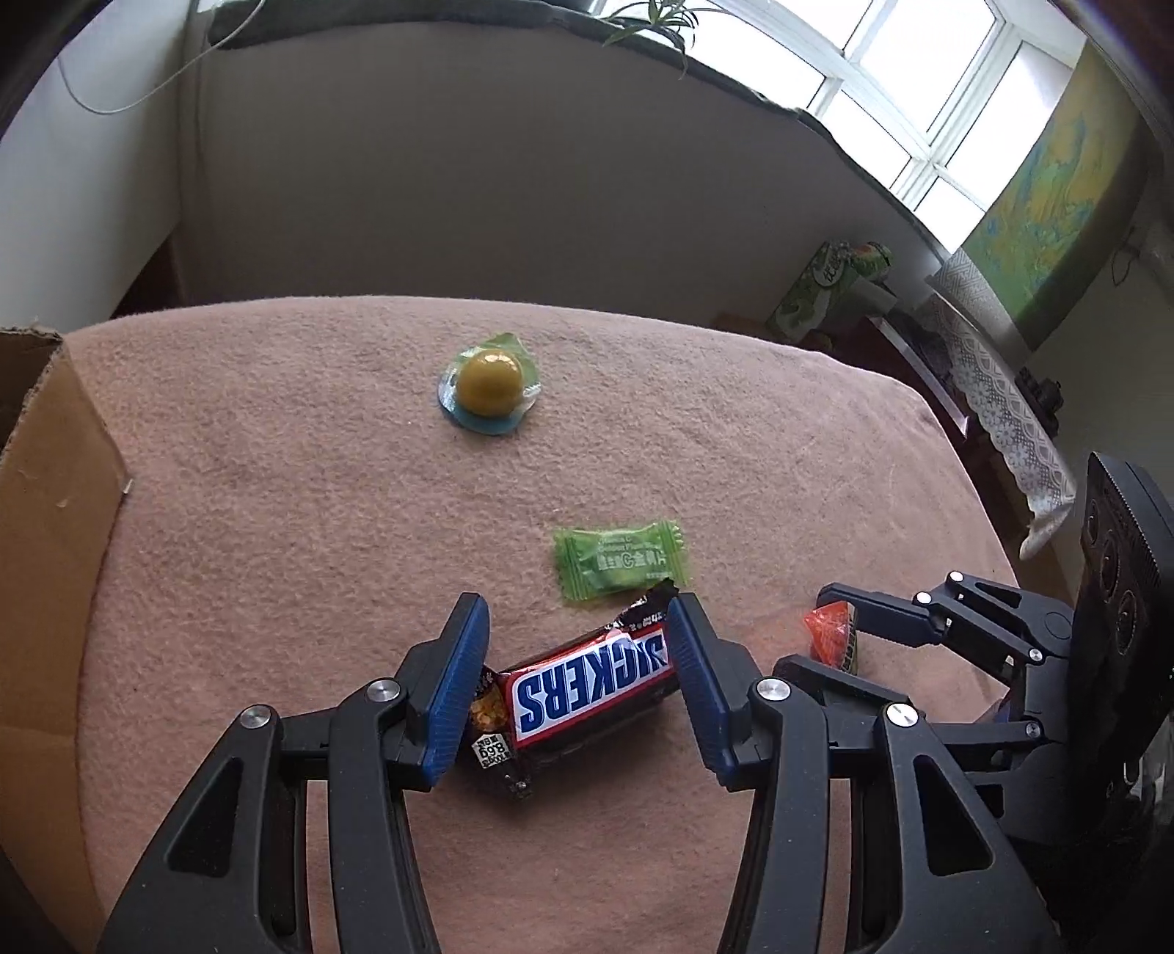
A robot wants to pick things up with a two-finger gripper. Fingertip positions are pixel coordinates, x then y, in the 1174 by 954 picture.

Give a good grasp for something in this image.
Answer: [[429, 370], [565, 400]]

